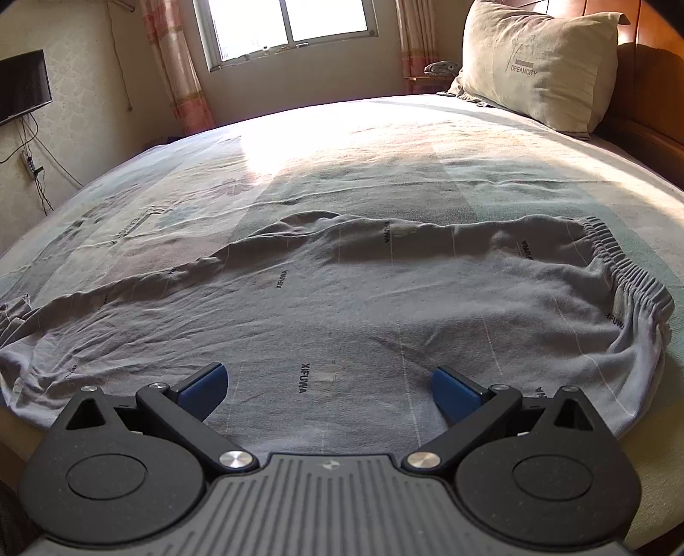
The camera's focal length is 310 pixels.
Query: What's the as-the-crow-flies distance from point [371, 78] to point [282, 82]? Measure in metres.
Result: approximately 0.705 metres
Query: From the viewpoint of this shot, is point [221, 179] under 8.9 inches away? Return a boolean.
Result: false
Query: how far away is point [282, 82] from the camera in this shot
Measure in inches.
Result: approximately 83.8 inches
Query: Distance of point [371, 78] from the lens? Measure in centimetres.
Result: approximately 204.1 centimetres
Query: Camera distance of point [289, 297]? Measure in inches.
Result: approximately 8.4 inches
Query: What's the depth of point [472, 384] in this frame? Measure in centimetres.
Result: approximately 10.3 centimetres
